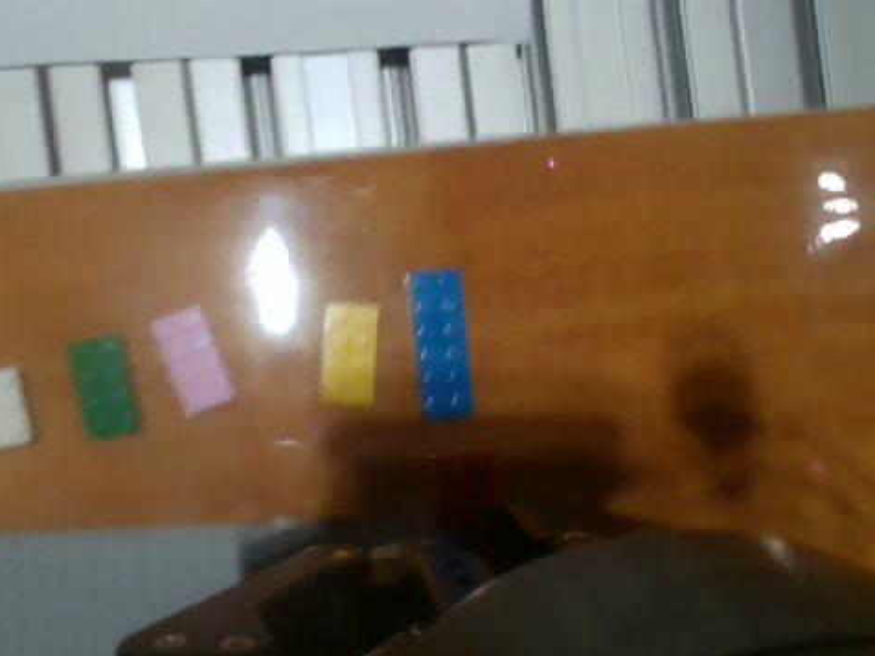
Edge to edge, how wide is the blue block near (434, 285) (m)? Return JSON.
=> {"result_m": 0.016}
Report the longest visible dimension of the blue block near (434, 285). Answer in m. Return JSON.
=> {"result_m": 0.047}
